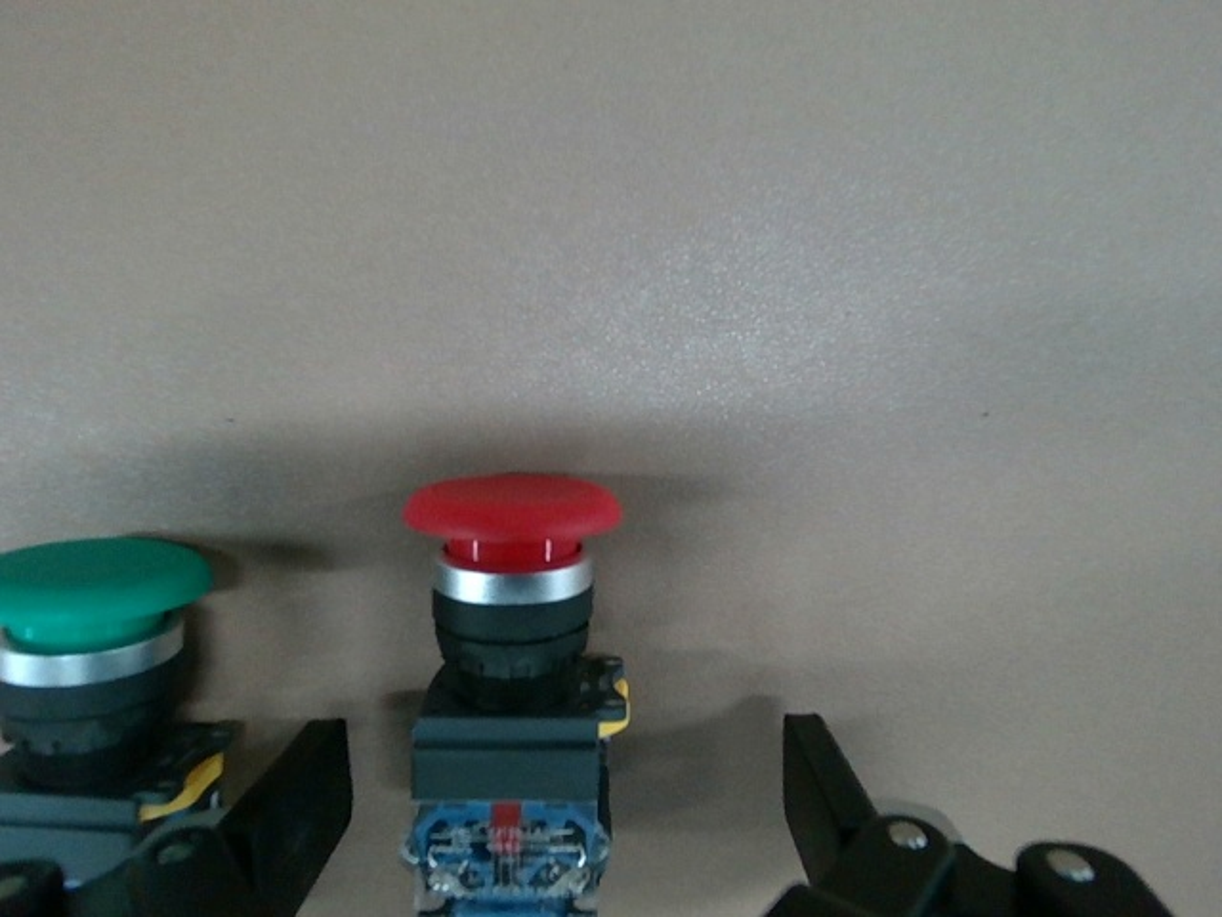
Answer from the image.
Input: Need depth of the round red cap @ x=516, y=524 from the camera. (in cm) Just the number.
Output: 13.4
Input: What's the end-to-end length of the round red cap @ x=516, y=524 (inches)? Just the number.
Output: 1.6
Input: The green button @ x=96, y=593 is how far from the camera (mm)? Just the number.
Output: 132
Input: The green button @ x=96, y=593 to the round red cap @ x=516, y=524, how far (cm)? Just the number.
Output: 7.7
